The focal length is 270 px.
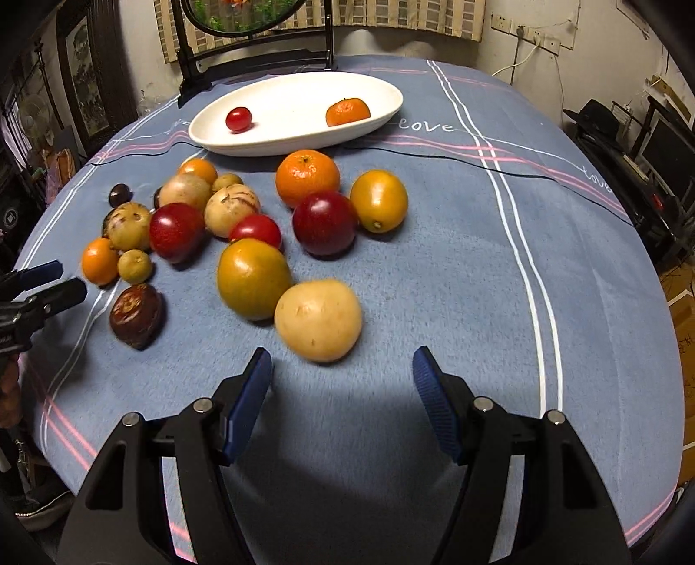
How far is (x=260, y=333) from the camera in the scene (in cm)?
13.2

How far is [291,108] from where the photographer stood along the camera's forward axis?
0.958 feet

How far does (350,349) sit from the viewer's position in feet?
0.38

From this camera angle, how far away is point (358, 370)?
0.12 m

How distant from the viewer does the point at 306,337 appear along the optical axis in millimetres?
107

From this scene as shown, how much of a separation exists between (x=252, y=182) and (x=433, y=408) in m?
0.21

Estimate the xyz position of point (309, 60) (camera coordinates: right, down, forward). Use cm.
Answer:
(-7.2, -46.6, 40.8)

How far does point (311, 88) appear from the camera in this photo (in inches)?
12.50

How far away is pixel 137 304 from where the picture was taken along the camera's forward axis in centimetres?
12.4

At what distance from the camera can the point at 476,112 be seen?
279mm

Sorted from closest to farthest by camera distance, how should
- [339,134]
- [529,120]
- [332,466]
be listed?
[332,466], [339,134], [529,120]

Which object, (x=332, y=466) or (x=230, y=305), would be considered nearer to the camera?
(x=332, y=466)

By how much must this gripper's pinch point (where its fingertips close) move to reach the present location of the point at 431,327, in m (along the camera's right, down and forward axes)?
(0.044, -0.014, 0.002)

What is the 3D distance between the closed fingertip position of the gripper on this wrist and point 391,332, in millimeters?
26

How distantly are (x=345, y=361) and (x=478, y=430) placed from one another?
72mm

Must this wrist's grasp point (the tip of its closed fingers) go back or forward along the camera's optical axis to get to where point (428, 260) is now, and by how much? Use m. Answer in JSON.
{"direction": "forward", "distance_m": 0.027}

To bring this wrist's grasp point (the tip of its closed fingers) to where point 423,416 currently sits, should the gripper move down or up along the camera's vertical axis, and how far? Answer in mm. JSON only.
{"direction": "down", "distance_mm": 23}

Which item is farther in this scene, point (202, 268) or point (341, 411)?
point (202, 268)

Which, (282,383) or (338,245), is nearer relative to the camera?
(282,383)

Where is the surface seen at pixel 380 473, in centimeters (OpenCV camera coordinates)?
(1.6, 8.1, 9.3)

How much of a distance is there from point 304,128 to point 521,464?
0.33m

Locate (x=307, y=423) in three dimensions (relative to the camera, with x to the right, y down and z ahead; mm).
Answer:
(-16, 62, 107)

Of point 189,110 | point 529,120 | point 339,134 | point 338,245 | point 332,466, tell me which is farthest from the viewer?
point 189,110

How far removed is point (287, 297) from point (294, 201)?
0.273 feet

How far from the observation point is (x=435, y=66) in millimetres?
424

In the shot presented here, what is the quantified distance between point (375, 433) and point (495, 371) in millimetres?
67
